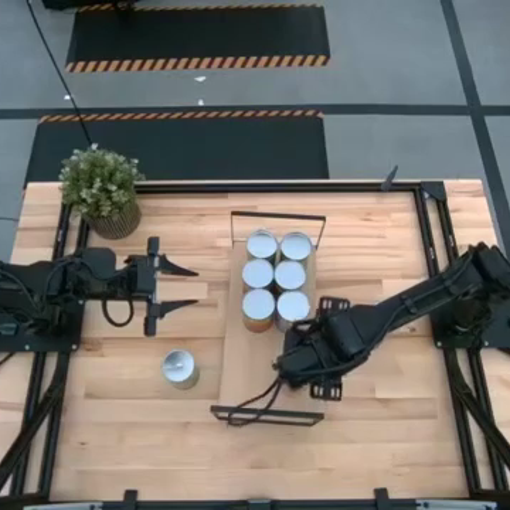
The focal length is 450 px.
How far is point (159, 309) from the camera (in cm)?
81.5
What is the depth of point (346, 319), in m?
0.635
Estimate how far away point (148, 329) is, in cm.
79.3
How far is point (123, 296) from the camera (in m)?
0.811
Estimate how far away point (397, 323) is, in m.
0.627
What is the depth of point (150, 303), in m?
0.815
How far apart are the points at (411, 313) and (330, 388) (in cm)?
23.2
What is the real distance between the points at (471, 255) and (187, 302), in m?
0.484
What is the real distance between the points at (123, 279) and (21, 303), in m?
0.240
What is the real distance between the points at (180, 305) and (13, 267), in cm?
29.1
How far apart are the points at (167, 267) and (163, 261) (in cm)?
1.4
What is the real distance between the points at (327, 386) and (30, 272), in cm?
54.7
